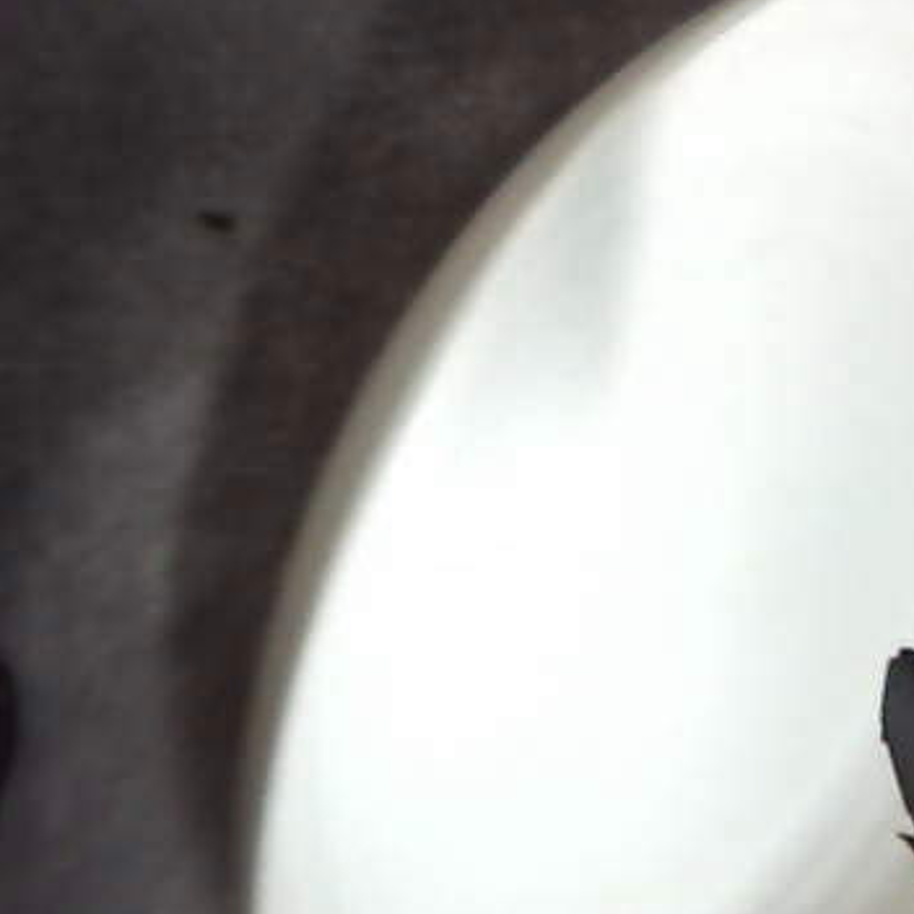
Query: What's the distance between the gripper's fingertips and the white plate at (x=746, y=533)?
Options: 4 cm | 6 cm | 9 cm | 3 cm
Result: 9 cm
